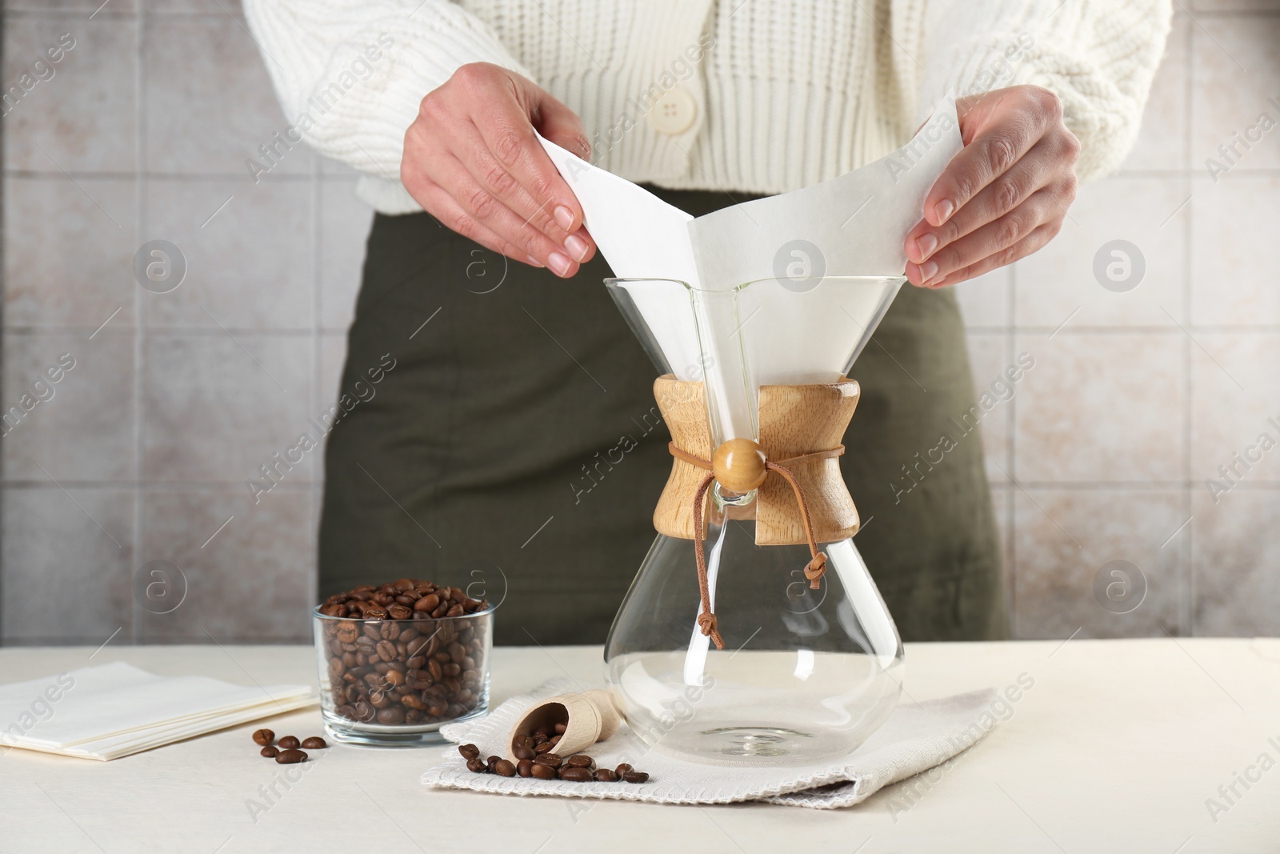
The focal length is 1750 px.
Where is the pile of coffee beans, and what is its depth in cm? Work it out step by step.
Pixel: (548, 762)
Opposite edges: (458, 751), (648, 775)
Size in the image = √((648 − 458)² + (775 − 751)²) = 192 px
Physical size ≈ 8.3 cm
Distance from the camera = focal length × physical size / size in the image = 1750 × 8.3 / 192 = 75.7 cm
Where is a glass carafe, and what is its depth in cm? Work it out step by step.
Pixel: (754, 588)
Opposite edges: (754, 284), (758, 764)
Size in the image = √((758 − 754)² + (764 − 284)²) = 480 px
Physical size ≈ 21.0 cm
Distance from the camera = focal length × physical size / size in the image = 1750 × 21.0 / 480 = 76.6 cm
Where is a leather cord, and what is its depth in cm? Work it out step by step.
Pixel: (701, 552)
Opposite edges: (698, 627), (842, 444)
Size in the image = √((842 − 698)² + (627 − 444)²) = 233 px
Physical size ≈ 9.9 cm
Distance from the camera = focal length × physical size / size in the image = 1750 × 9.9 / 233 = 74.4 cm
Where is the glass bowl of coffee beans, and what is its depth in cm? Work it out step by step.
Pixel: (401, 661)
Opposite edges: (320, 691), (492, 629)
Size in the image = √((492 − 320)² + (691 − 629)²) = 183 px
Physical size ≈ 8.6 cm
Distance from the camera = focal length × physical size / size in the image = 1750 × 8.6 / 183 = 82.2 cm
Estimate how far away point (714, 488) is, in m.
0.78
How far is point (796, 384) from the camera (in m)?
0.77
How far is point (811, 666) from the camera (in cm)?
75.6
